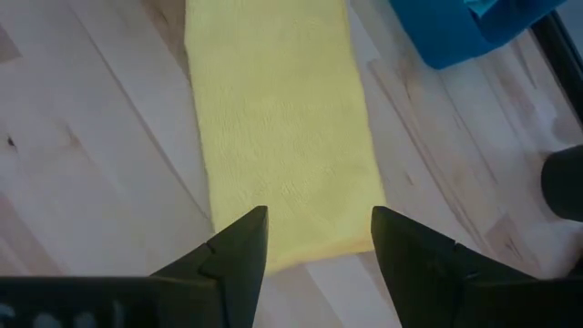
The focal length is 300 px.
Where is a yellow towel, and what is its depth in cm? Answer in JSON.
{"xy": [288, 153], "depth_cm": 24.7}
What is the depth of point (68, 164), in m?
0.199
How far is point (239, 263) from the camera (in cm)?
6.8
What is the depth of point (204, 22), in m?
0.241
